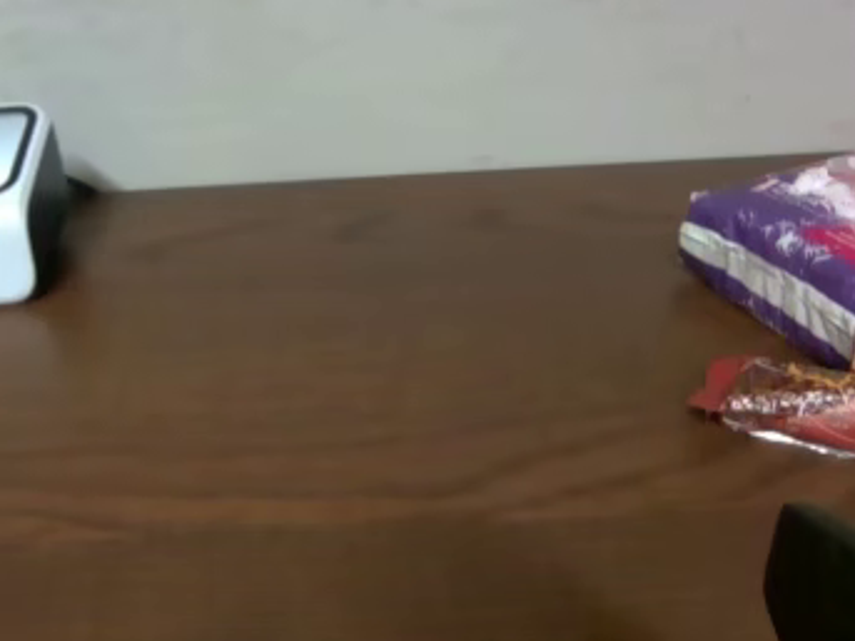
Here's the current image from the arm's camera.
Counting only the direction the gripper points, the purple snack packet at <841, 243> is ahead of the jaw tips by 28.7 cm.
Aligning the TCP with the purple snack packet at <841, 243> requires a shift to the right.
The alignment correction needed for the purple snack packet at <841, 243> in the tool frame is 23.6 cm to the right and 6.2 cm down.
